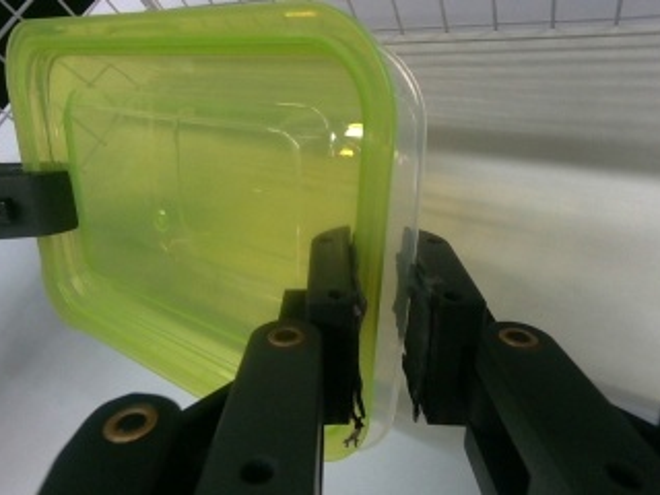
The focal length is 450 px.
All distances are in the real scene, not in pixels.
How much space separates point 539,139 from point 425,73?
0.237ft

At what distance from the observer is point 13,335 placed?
27.3 cm

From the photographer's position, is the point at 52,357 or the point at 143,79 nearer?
the point at 143,79

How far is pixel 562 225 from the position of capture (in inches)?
6.37

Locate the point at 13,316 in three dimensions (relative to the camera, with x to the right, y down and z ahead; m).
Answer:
(-0.200, 0.044, 0.282)

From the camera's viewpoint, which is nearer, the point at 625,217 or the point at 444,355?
the point at 444,355

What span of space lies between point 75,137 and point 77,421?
14.0cm

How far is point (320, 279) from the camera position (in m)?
0.082

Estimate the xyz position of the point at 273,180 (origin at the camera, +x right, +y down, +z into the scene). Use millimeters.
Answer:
(-19, -22, 147)

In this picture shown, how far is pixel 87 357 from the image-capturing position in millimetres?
241

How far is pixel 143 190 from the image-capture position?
18.0 cm

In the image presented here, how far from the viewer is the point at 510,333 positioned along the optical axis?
7.0 cm

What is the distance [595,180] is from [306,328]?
14.4 centimetres

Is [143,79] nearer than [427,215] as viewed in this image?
Yes

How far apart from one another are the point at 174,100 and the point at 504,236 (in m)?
0.132

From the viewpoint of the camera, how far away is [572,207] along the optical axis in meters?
0.163

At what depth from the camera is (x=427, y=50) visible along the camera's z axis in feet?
0.766
